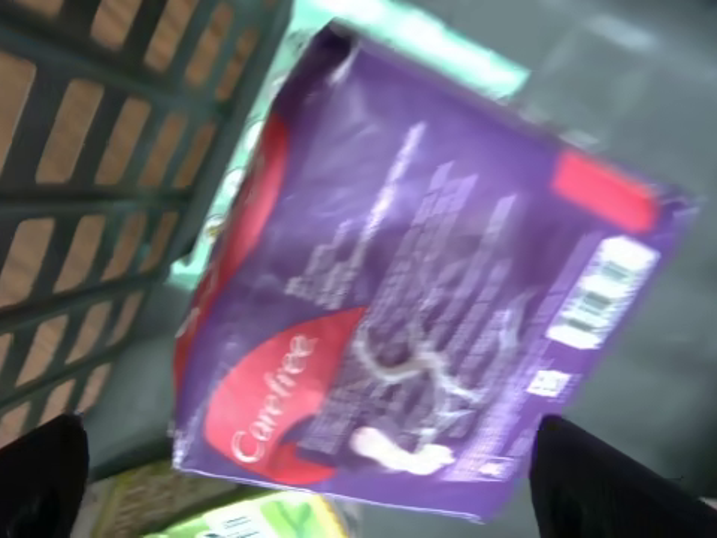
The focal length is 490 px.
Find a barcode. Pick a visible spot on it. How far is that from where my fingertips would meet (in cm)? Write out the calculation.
Where the fingertips would meet: at (296, 442), depth: about 9.5 cm
Barcode: at (616, 274), depth: about 13.3 cm
Ahead = object depth - fingertip depth = 13.3 - 9.5 = 3.8 cm
Right of the fingertips: about 8.8 cm
Down from the fingertips: about -3.3 cm
Straight-line distance = sqrt(ahead^2 + right^2 + down^2) = sqrt(3.8^2 + 8.8^2 + (-3.3)^2) = 10.1 cm
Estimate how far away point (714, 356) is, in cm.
18.9
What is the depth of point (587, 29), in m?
0.175
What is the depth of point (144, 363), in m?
0.224
